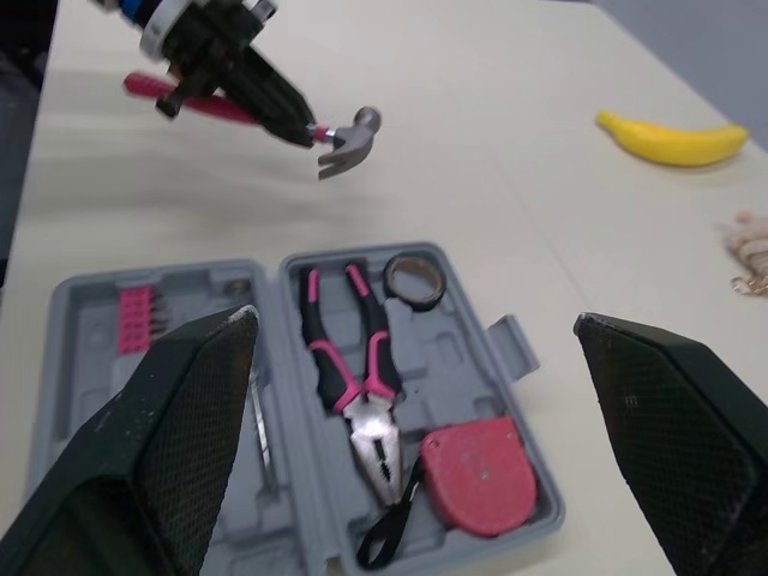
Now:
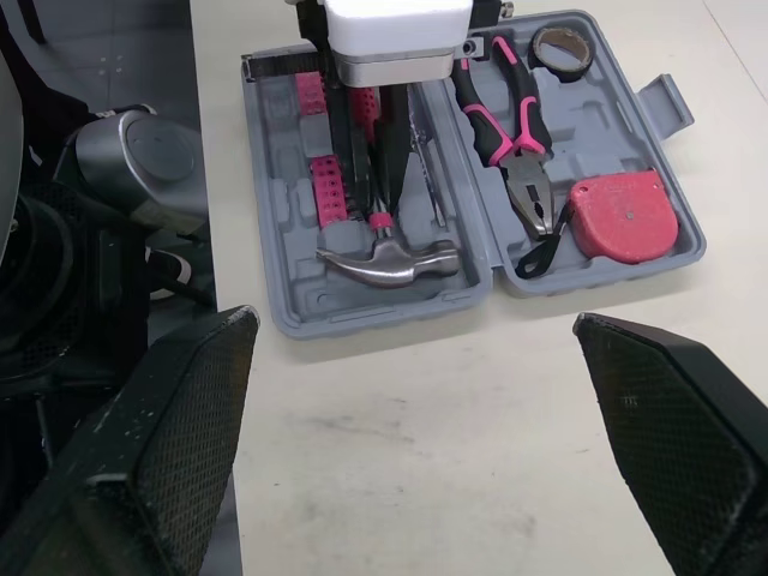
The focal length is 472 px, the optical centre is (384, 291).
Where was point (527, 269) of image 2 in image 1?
[371, 553]
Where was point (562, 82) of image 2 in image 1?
[415, 311]
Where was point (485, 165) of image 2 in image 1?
[328, 414]
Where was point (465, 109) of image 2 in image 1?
[309, 346]
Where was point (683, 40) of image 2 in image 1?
[528, 268]
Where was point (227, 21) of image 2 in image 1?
[57, 231]
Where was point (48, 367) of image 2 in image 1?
out of view
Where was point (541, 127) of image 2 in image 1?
[391, 368]
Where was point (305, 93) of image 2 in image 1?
[128, 322]
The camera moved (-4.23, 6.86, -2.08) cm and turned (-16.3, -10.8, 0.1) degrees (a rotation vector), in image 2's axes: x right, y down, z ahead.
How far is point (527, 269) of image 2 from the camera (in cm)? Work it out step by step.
Match in image 1: (371, 553)
Lens distortion: small
Corrected for the turn = (371, 553) rotated by (16.3, 10.8, -0.1) degrees = (458, 399)
Parallax in y = 399 - 269 = 130 px
Pixels from centre = 399 - 291 = 108 px
Depth = (focal length * move down - pixels from centre * move ahead) / parallax = (472 * 6.86 - 108 * (-2.08)) / 130 = (3237.92 - (-224.64)) / 130 = 3462.56 / 130 = 26.6 cm
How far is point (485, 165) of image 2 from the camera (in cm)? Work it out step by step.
Match in image 1: (328, 414)
Lens distortion: small
Corrected for the turn = (328, 414) rotated by (16.3, 10.8, -0.1) degrees = (418, 276)
Parallax in y = 276 - 165 = 111 px
Pixels from centre = 276 - 291 = -15 px
Depth = (focal length * move down - pixels from centre * move ahead) / parallax = (472 * 6.86 - (-15) * (-2.08)) / 111 = (3237.92 - 31.2) / 111 = 3206.72 / 111 = 28.9 cm
